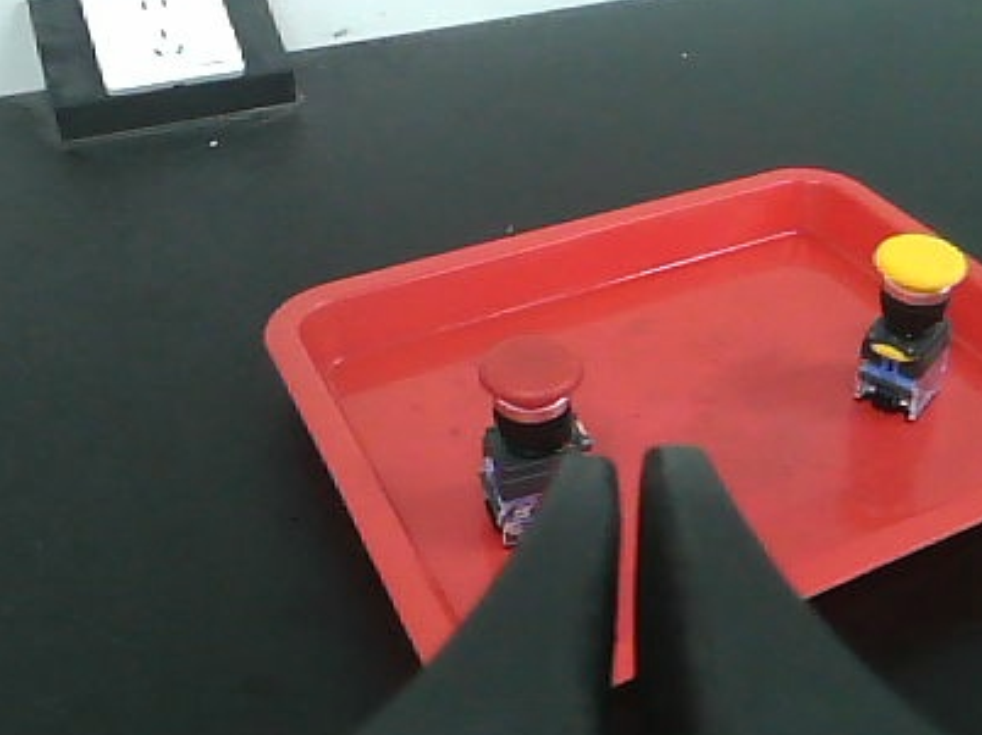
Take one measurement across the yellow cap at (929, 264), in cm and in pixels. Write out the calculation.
Physical span ~ 3.8 cm
Edges: (875, 258), (965, 268)
Apparent span = sqrt((965 - 875)**2 + (268 - 258)**2) = 91 px
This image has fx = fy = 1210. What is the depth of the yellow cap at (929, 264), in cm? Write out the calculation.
Depth = focal length * physical span / apparent span = 1210 * 3.8 / 91 = 50.5 cm
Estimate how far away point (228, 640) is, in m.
0.428
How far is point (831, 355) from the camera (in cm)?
58.3
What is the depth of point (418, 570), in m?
0.416
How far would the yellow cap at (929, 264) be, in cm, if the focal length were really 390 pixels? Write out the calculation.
Depth = focal length * physical span / apparent span = 390 * 3.8 / 91 = 16.3 cm
